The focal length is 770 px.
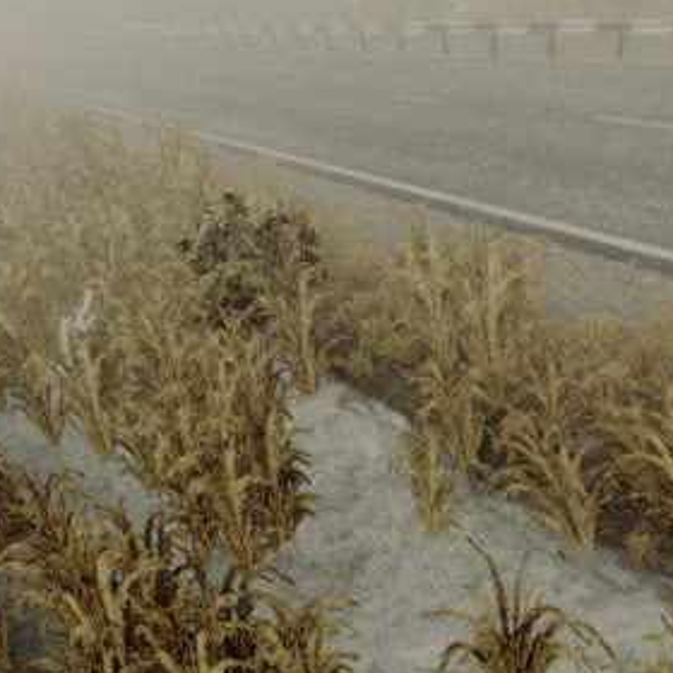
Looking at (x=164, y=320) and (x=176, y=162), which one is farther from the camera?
(x=176, y=162)

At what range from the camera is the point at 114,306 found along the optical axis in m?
9.02

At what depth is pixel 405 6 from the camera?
1050 inches

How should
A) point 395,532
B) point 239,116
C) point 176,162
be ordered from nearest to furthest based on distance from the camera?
point 395,532
point 176,162
point 239,116

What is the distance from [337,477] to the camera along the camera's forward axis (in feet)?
26.3

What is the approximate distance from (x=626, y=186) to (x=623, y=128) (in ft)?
8.28

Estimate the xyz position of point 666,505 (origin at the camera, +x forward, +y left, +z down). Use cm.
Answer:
(615, -245, 131)

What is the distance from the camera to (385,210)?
1329 centimetres

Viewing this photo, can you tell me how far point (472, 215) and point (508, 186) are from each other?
3.01 feet

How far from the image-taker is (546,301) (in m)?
9.84

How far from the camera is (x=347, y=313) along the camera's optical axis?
1053cm

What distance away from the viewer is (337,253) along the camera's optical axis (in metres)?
11.6

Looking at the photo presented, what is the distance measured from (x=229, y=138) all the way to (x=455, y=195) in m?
8.36

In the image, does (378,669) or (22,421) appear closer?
(378,669)

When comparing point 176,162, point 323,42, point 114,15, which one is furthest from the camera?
point 114,15

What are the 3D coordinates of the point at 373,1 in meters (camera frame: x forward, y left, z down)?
(27.31, -1.06, -11.37)

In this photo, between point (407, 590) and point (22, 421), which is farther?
point (22, 421)

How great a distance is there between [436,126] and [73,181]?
24.6 ft

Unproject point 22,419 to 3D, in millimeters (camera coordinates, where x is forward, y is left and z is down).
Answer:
(9999, 4316, 1140)

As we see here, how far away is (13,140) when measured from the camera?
23571 millimetres

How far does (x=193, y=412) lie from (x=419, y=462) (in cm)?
200

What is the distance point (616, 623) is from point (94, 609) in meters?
3.92
